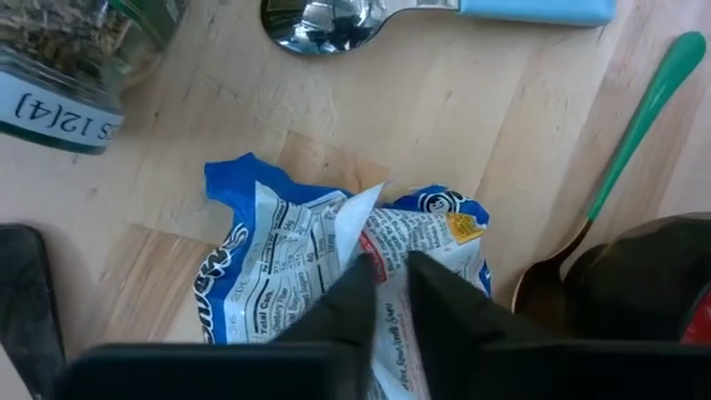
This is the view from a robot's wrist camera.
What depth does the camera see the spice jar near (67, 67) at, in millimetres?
75 mm
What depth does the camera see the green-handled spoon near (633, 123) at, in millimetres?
184 mm
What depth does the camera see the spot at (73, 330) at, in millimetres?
120 mm
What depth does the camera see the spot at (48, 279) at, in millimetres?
113 mm
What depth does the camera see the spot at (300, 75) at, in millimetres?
128 mm
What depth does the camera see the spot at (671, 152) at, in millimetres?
199 mm
